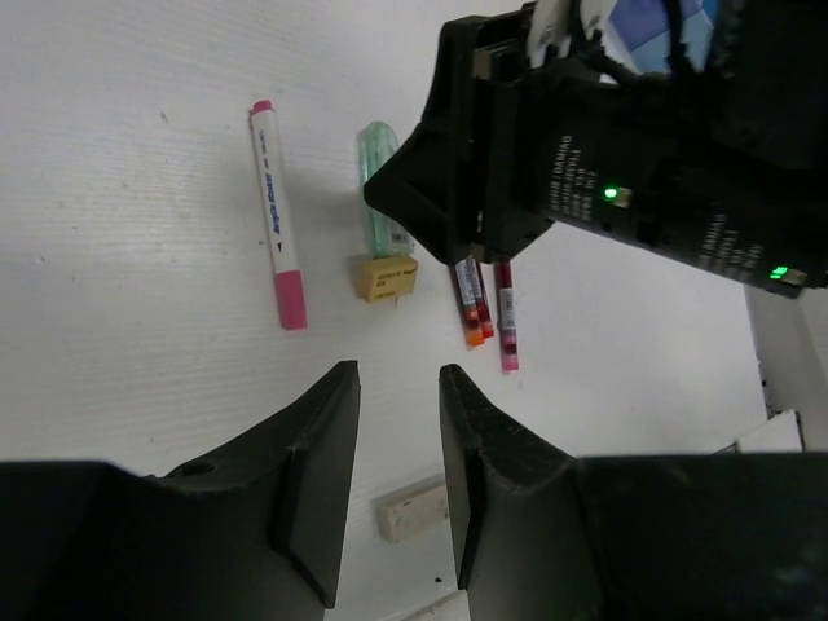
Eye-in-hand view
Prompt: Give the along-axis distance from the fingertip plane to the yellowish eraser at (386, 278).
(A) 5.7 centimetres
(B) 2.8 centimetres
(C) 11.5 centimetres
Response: C

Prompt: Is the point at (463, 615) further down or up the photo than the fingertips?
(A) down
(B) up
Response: A

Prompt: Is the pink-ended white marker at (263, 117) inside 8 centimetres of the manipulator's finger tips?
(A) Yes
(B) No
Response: B

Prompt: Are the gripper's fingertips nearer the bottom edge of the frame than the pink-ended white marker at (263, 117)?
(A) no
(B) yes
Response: B

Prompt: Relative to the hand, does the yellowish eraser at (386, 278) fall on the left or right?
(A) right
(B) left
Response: B

